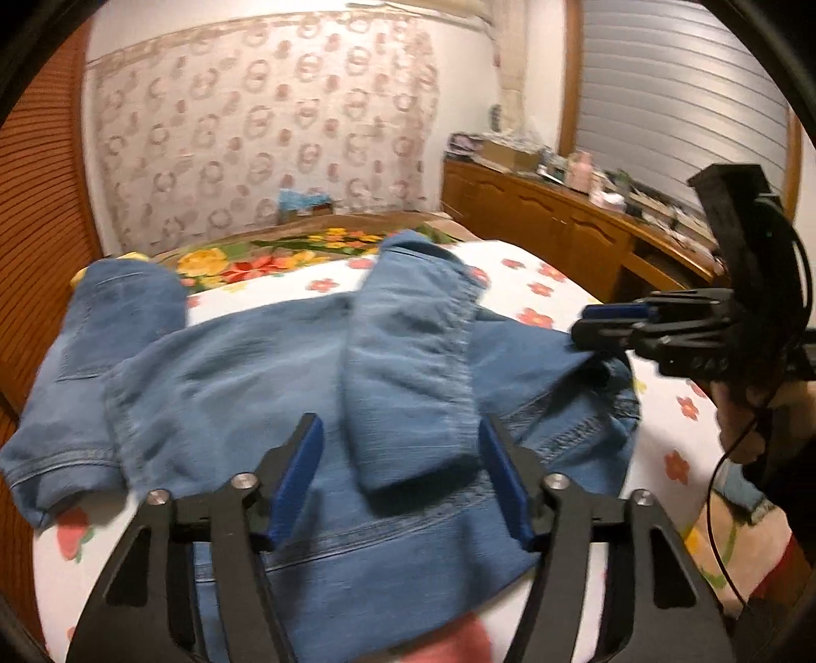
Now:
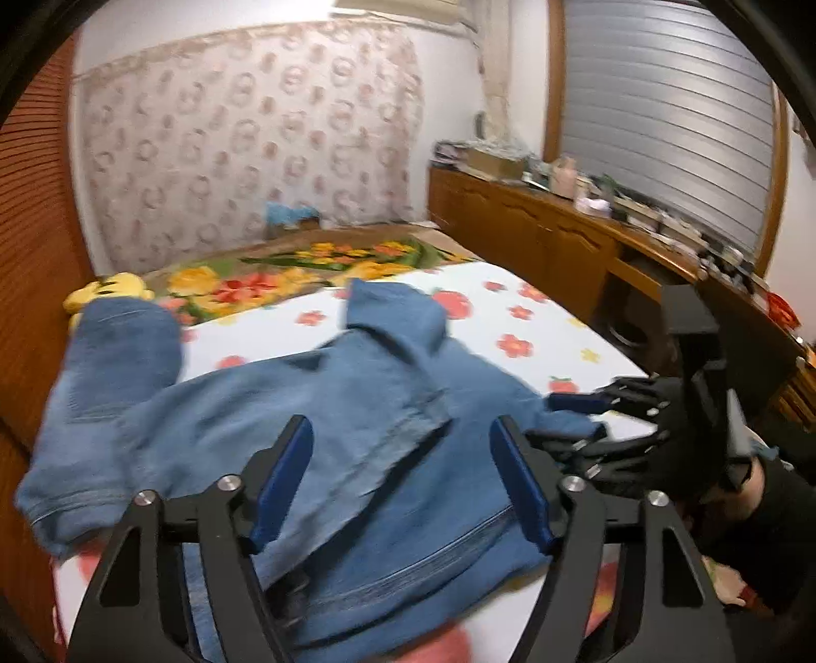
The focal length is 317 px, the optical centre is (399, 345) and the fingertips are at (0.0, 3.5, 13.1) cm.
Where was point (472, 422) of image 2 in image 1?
[497, 395]
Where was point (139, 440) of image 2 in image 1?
[127, 395]
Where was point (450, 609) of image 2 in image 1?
[466, 601]
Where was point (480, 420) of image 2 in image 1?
[504, 394]
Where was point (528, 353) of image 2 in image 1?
[549, 327]
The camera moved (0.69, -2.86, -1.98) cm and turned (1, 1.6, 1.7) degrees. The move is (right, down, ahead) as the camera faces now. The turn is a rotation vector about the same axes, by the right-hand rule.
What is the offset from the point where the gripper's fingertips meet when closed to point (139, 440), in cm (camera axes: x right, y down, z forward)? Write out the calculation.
Same point in image 1: (127, 395)
Lens distortion: too large to triangulate
Estimated depth ≈ 16.5 cm
Right of the camera ≈ -19.0 cm
Down from the camera ≈ 7.0 cm
Offset = (right, down, depth) − fingertips = (-19.0, 7.0, 16.5) − (0.0, 3.5, 13.1) = (-19.0, 3.5, 3.4) cm
Is that point where the fingertips would close? no
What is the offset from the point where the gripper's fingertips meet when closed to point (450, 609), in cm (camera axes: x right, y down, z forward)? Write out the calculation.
Same point in image 1: (466, 601)
Lens distortion: too large to triangulate
Estimated depth ≈ 13.2 cm
Right of the camera ≈ 2.9 cm
Down from the camera ≈ 15.1 cm
Offset = (right, down, depth) − fingertips = (2.9, 15.1, 13.2) − (0.0, 3.5, 13.1) = (2.9, 11.6, 0.1) cm
Is that point where the fingertips would close? no
